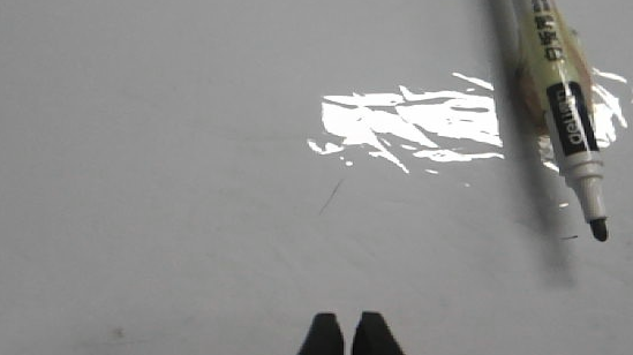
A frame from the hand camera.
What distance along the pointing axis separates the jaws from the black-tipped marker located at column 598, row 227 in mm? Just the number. 81
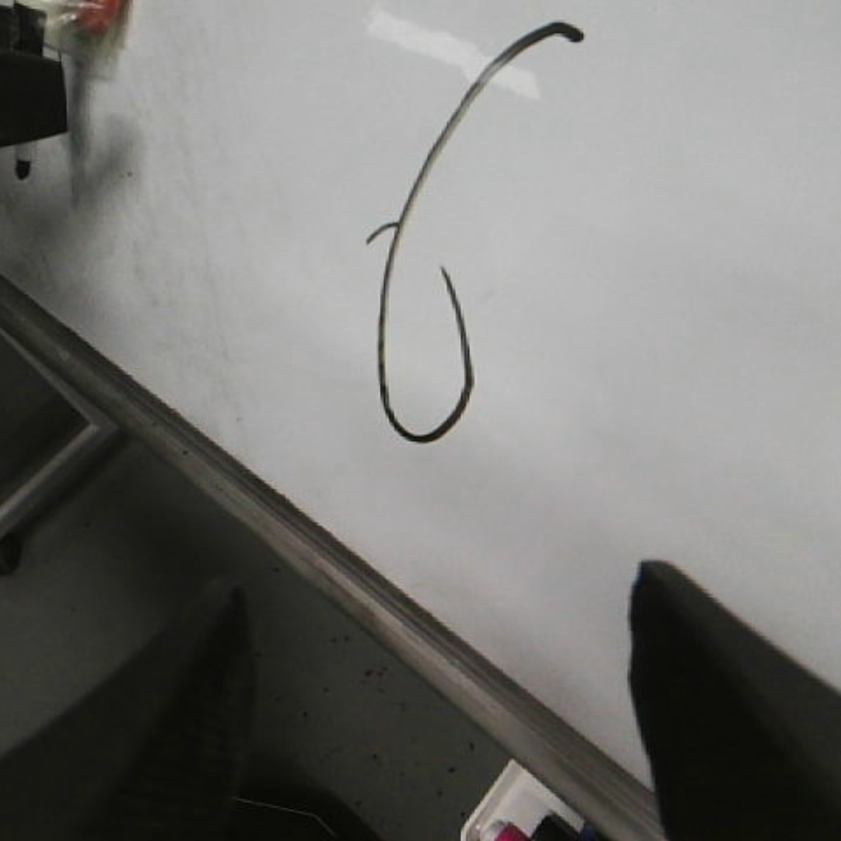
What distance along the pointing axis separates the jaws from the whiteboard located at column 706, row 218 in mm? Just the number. 90
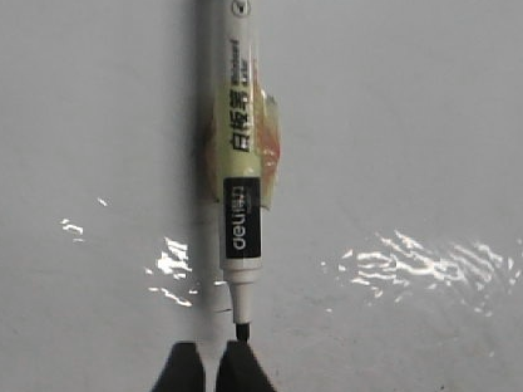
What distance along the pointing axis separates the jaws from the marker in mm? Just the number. 106
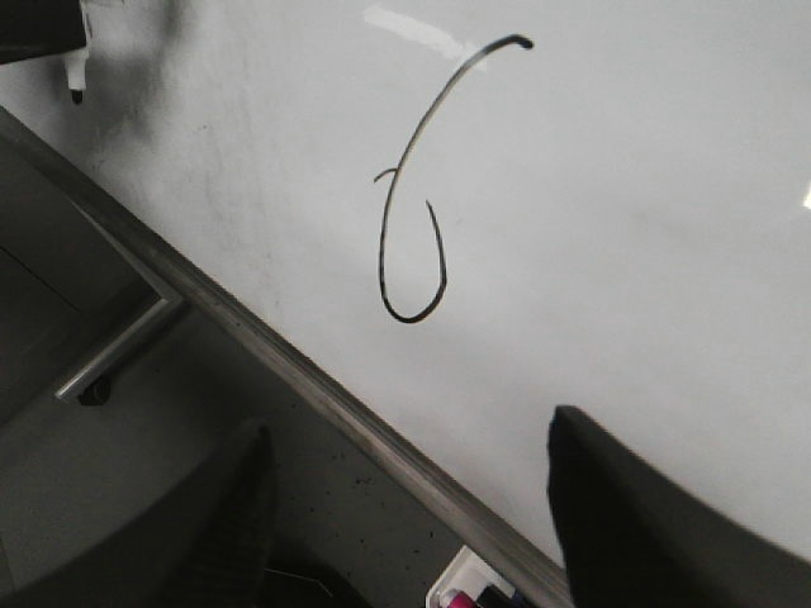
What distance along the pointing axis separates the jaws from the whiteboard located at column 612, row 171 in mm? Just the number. 95
